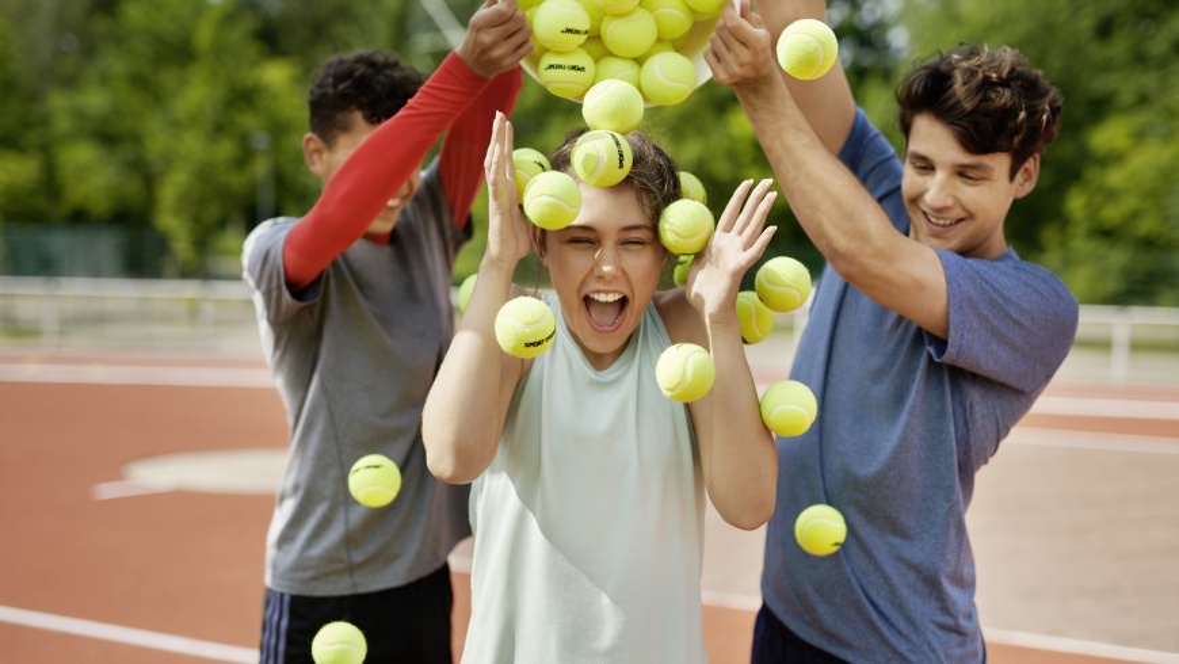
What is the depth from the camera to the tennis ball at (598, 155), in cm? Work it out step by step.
Edge pixels: (570, 159), (633, 159)
Physical span across the line of sight ~ 11.8 cm
Span in the image = 633 - 570 = 63 px
Focal length ~ 1010 px
Depth = focal length * physical span / span in the image = 1010 * 11.8 / 63 = 189.2 cm
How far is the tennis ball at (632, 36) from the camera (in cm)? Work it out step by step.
Edge pixels: (600, 32), (657, 32)
Physical span across the line of sight ~ 12.4 cm
Span in the image = 657 - 600 = 57 px
Depth = focal length * physical span / span in the image = 1010 * 12.4 / 57 = 219.7 cm
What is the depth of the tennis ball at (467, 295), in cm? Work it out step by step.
Edge pixels: (472, 273), (460, 311)
Physical span across the line of sight ~ 10.5 cm
Span in the image = sqrt((472 - 460)**2 + (311 - 273)**2) = 40 px
Depth = focal length * physical span / span in the image = 1010 * 10.5 / 40 = 265.1 cm
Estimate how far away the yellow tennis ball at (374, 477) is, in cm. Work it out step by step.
Edge pixels: (374, 453), (374, 508)
Physical span across the line of sight ~ 13.1 cm
Span in the image = 508 - 453 = 55 px
Depth = focal length * physical span / span in the image = 1010 * 13.1 / 55 = 240.6 cm
